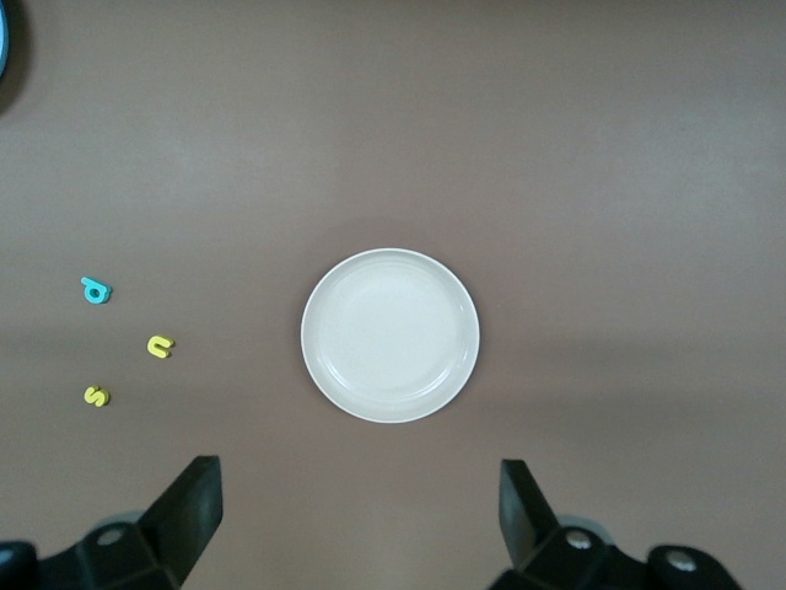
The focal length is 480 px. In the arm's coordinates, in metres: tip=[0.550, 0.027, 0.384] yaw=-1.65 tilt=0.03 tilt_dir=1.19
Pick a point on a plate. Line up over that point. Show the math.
Plate: pixel (388, 328)
Going straight down, the gripper lands at: (392, 313)
Gap right in the image ≈ -0.005 m
Gap up in the image ≈ -0.017 m
Image right, in the arm's axes = (cos(yaw), sin(yaw)) = (cos(-1.65), sin(-1.65)) = (-0.079, -0.997)
Image up, in the arm's axes = (-sin(yaw), cos(yaw)) = (0.997, -0.079)
Move = gap right · image right + gap up · image up = -0.005 · (-0.079, -0.997) + (-0.017) · (0.997, -0.079) = (-0.017, 0.006) m
Goal = tip + move = (0.550, 0.027) + (-0.017, 0.006) = (0.533, 0.033) m
Length of the move = √((-0.017)² + 0.006²) = 0.018 m
Lined up before moving (within 0.02 m)? 0.018 < 0.02, so yes
